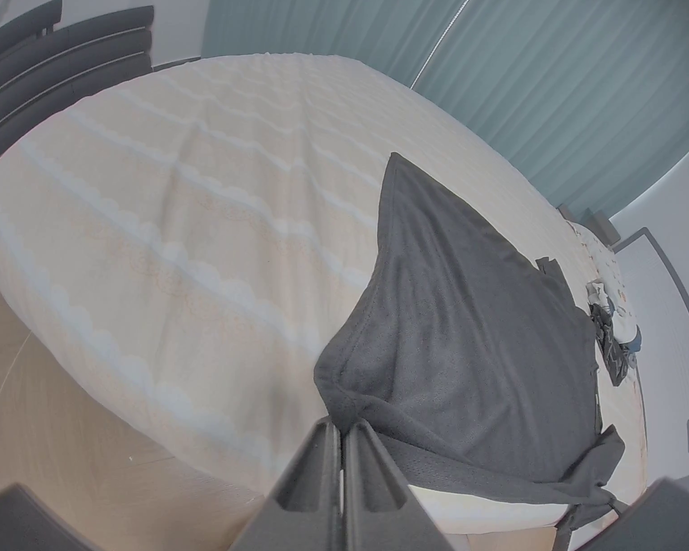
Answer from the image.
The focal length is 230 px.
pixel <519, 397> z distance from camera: 195 millimeters
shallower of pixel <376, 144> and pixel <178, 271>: Pixel <178, 271>
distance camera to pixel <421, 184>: 328 millimeters
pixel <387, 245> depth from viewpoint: 230 millimeters
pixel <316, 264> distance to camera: 185 millimeters
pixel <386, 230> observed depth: 244 millimeters
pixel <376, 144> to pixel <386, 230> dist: 212 millimeters
